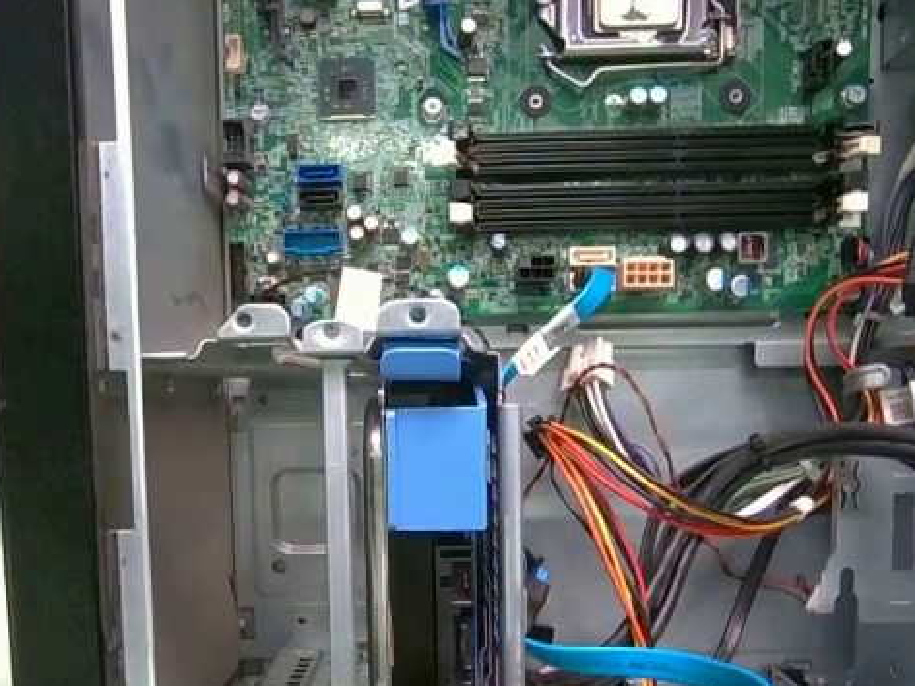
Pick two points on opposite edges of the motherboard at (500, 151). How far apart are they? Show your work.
Real span ≈ 23.9 cm
Edges: (225, 151), (875, 151)
Span in the image = 875 - 225 = 650 px
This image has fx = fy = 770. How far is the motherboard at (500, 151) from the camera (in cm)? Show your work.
Distance = focal length · real span / span in the image = 770 · 23.9 / 650 = 28.3 cm
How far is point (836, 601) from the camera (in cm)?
27.0
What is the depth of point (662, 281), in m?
0.290
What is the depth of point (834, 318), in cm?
27.8
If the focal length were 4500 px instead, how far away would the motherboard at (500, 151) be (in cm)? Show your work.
Distance = focal length · real span / span in the image = 4500 · 23.9 / 650 = 165.5 cm
